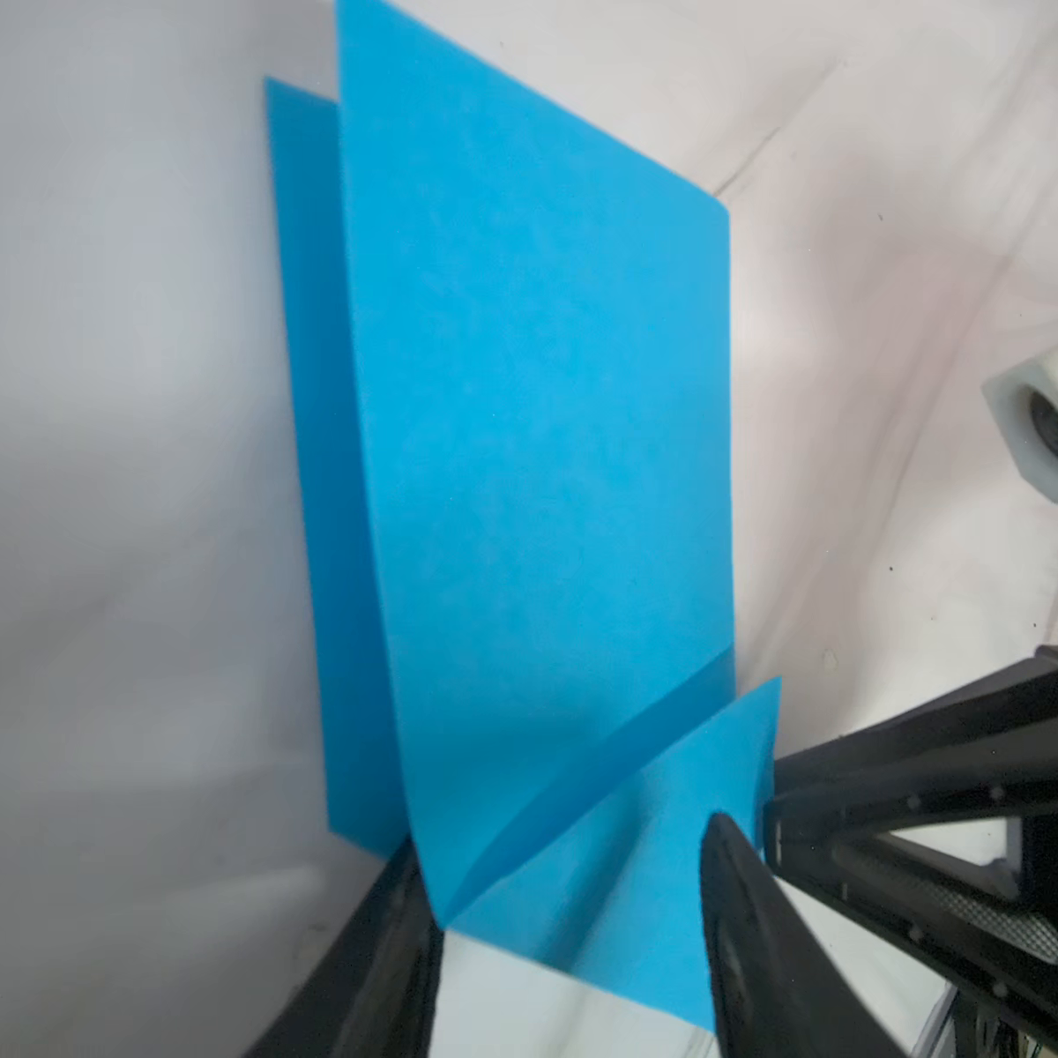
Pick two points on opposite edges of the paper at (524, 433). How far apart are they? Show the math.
Actual size ≈ 13.8 cm
Endpoints: (492, 70), (573, 972)
Size in the image = √((573 − 492)² + (972 − 70)²) = 906 px
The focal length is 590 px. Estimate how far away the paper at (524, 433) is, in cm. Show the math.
Depth = focal length × actual size / size in the image = 590 × 13.8 / 906 = 9.0 cm
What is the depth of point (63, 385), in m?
0.066
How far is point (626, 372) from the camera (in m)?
0.106
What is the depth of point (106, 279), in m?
0.068
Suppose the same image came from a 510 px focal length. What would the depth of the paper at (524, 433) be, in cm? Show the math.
Depth = focal length × actual size / size in the image = 510 × 13.8 / 906 = 7.8 cm
